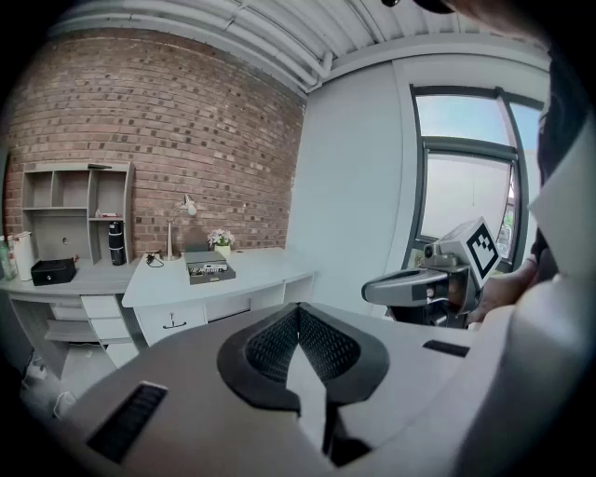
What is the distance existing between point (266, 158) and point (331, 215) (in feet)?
2.65

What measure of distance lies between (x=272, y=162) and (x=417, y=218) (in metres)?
1.37

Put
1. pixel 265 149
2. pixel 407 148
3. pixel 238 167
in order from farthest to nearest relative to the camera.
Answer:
pixel 265 149, pixel 238 167, pixel 407 148

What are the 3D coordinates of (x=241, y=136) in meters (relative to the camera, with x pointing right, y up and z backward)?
(-0.462, 0.853, -1.006)

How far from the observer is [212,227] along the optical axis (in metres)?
1.03

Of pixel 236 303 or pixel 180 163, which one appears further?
pixel 236 303

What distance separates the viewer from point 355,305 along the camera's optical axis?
1.03 metres

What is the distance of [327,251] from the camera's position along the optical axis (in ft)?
4.05

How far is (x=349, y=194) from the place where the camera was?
108.3cm

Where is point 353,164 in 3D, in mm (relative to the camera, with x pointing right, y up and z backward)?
(476, 599, -1045)

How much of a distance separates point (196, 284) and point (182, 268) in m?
0.21

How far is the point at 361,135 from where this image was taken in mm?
969

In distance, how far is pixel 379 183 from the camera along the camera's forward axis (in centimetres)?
91.0

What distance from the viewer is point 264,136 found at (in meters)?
1.15

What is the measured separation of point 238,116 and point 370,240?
1475mm

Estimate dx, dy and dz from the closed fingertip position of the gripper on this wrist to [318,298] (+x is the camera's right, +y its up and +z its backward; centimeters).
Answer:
(21.5, -55.0, -117.8)

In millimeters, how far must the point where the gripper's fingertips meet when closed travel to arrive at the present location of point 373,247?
1014

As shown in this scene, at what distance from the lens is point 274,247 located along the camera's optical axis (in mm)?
1510

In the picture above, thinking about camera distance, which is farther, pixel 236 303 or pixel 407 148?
pixel 236 303

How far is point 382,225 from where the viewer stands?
2.985ft

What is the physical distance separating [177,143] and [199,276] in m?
0.93

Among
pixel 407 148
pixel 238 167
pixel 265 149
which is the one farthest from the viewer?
pixel 265 149

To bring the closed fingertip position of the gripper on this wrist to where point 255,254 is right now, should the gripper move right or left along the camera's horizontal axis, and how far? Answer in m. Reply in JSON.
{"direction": "left", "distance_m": 0.353}

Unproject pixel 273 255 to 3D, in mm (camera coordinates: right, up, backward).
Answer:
(-204, -173, -1246)

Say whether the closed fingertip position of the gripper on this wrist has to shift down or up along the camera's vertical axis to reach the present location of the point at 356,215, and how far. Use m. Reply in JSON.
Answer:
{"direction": "up", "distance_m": 0.217}

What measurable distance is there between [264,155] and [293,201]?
567 millimetres
